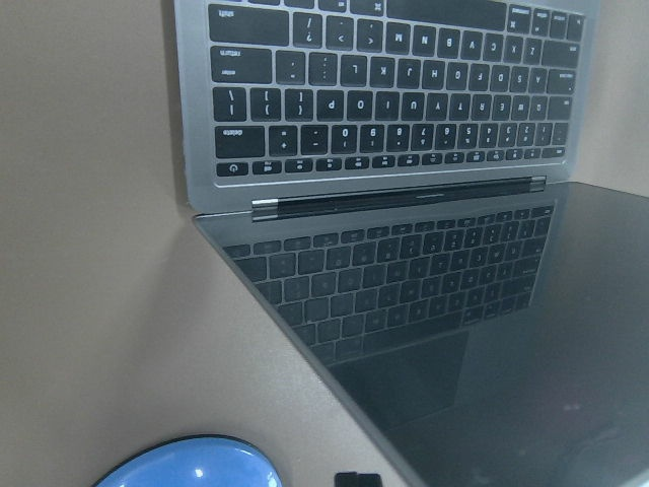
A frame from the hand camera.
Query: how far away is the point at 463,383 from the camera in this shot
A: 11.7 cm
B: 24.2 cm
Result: A
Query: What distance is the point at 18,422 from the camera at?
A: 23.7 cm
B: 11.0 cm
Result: A
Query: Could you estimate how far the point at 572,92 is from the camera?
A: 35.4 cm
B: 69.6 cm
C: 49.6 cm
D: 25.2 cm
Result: A
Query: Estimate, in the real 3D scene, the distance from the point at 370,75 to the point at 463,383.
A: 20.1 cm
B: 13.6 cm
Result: A
